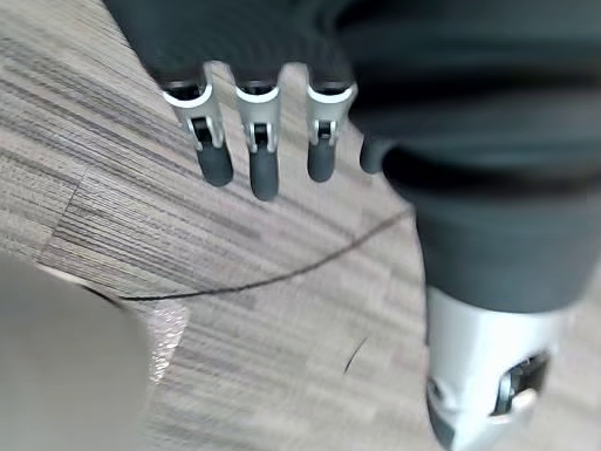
If I drew a straight line from point (507, 362) to point (26, 396), how long would it be? (Unit: metres) Digits only.
Answer:
0.227
What's the z-distance of point (139, 25) from the camera? (Unit: metres) Digits only.
Answer:
0.076
Please estimate how far point (199, 292) lies from point (544, 286). (Unit: metres) Digits only.
Answer:
0.607
Does point (544, 286) lie farther from the camera than point (507, 362)? (Y/N)
Answer:
N
Which lies at the greater depth: point (521, 361) or point (332, 52)?
Answer:
point (521, 361)
Is point (199, 292) nearer to the camera than point (26, 396), or the other way round?
Answer:
point (26, 396)
